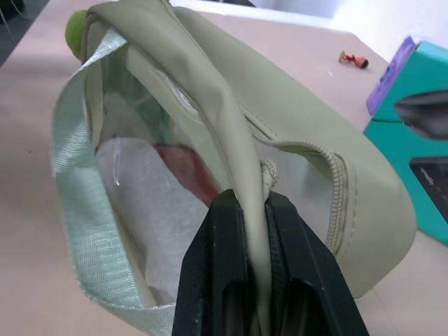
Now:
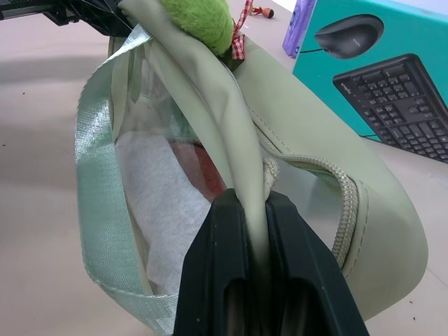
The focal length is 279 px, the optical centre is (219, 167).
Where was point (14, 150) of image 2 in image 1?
[40, 154]
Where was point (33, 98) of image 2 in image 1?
hidden
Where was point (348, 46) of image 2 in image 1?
[442, 125]
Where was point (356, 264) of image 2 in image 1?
moved
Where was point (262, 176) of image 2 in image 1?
moved
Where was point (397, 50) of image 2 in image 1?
out of view
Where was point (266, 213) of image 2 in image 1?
on the gripper
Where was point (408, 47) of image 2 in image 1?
out of view
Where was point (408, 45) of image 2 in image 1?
out of view
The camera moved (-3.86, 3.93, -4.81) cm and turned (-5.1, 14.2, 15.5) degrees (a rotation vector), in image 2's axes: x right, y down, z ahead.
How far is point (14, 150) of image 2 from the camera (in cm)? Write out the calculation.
In image 1: (40, 154)
Lens distortion: small
With the camera's turn undone = (40, 154) rotated by (5.1, -14.2, -15.5) degrees = (-78, 194)
Shift in x = -78 − 14 = -92 px
Pixels from centre = -78 − 219 = -297 px
Depth = (focal length × move right − pixels from centre × move ahead) / shift = (279 × (-3.86) − (-297) × (-4.81)) / (-92) = (-1076.94 − 1428.57) / (-92) = -2505.51 / (-92) = 27.2 cm
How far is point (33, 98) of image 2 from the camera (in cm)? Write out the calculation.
In image 1: hidden, so can't triangulate
Depth ≈ 33.4 cm
